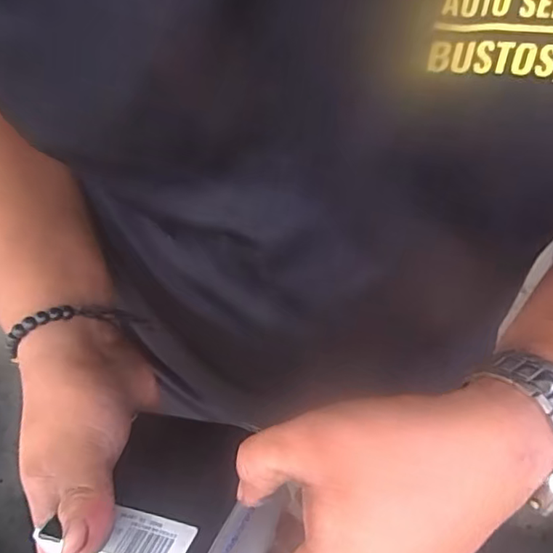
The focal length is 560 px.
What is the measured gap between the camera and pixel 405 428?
0.201 metres

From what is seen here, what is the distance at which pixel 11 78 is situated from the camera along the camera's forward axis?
0.720 feet

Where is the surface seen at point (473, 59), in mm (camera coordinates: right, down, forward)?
(60, -64, 180)

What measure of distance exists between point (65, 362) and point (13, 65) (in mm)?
136

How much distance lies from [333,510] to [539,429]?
0.263 feet

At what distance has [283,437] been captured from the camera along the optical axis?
212mm

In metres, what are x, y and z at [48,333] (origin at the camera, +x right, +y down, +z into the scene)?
(-0.120, 0.032, 0.291)

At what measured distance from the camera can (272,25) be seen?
0.609 ft

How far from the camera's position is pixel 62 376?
0.895 ft

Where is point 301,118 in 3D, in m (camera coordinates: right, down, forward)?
(0.009, -0.056, 0.215)

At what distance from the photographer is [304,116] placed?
214mm

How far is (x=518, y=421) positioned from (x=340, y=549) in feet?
0.260

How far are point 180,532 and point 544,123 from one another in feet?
0.689

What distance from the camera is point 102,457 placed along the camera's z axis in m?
0.250

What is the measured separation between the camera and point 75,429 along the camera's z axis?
0.832 ft

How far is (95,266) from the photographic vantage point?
0.335 metres

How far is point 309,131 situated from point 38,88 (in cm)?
10.2
